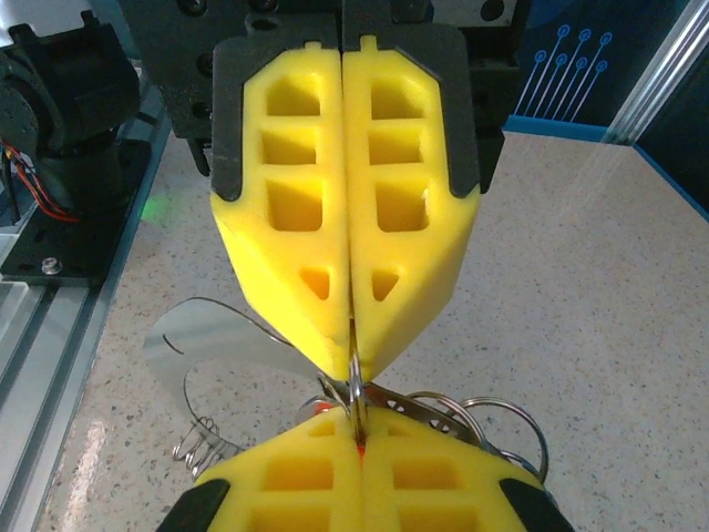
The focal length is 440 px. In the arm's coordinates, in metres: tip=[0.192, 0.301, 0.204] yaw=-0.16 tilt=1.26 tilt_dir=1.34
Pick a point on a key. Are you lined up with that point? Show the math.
Key: pixel (357, 408)
Where the gripper would land, going straight down: (362, 431)
Gap right in the image ≈ -0.005 m
Gap up in the image ≈ -0.004 m
Image right, in the arm's axes = (cos(yaw), sin(yaw)) = (cos(-0.16), sin(-0.16)) = (0.987, -0.159)
Image up, in the arm's axes = (-sin(yaw), cos(yaw)) = (0.159, 0.987)
Move = gap right × image right + gap up × image up = -0.005 × (0.987, -0.159) + (-0.004) × (0.159, 0.987) = (-0.006, -0.003) m
New position = tip + move = (0.192, 0.301) + (-0.006, -0.003) = (0.186, 0.298) m
Distance to move = √((-0.006)² + (-0.003)²) = 0.007 m
Lined up (within 0.02 m)? 0.007 < 0.02, so yes
